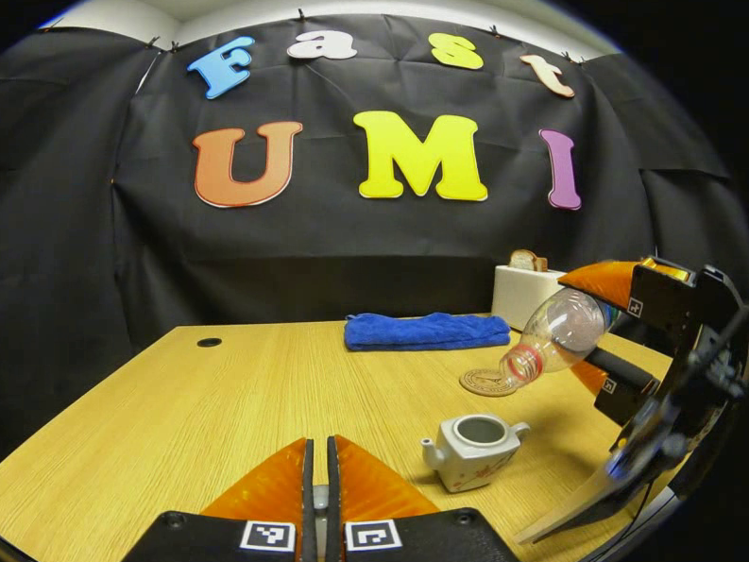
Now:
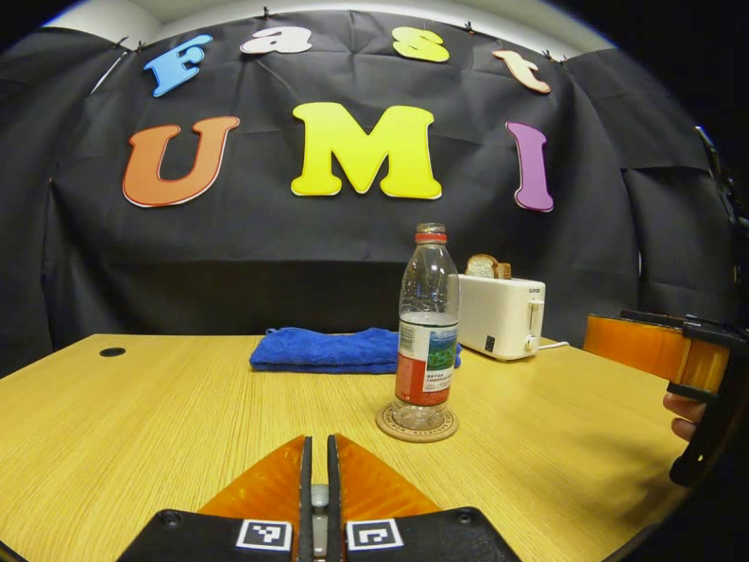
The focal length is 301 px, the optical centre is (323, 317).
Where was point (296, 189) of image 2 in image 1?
[363, 192]
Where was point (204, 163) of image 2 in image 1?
[275, 167]
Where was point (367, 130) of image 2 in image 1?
[422, 138]
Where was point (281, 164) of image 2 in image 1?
[347, 168]
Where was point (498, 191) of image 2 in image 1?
[534, 193]
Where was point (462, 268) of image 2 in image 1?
[506, 261]
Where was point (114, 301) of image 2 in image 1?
[195, 297]
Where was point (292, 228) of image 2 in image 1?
[363, 226]
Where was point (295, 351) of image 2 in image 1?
[383, 333]
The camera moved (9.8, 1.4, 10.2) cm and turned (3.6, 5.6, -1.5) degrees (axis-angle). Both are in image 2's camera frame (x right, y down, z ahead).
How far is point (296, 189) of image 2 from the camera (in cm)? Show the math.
Same point in image 1: (363, 192)
Lens distortion: too large to triangulate
Estimated depth ≈ 58.0 cm
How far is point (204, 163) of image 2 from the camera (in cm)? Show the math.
Same point in image 1: (275, 167)
Lens distortion: too large to triangulate
Estimated depth ≈ 56.5 cm
